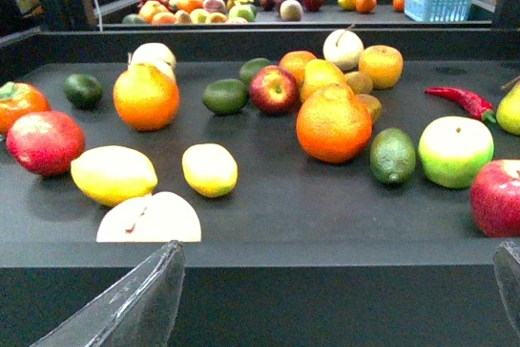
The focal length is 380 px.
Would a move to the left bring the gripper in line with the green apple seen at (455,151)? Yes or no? No.
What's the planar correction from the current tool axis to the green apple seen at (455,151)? Right 16.4 centimeters, then down 13.0 centimeters.
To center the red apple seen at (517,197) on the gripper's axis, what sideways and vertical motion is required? Right 17.7 centimeters, then down 11.7 centimeters.
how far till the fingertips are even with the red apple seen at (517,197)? Approx. 20.0 centimeters.
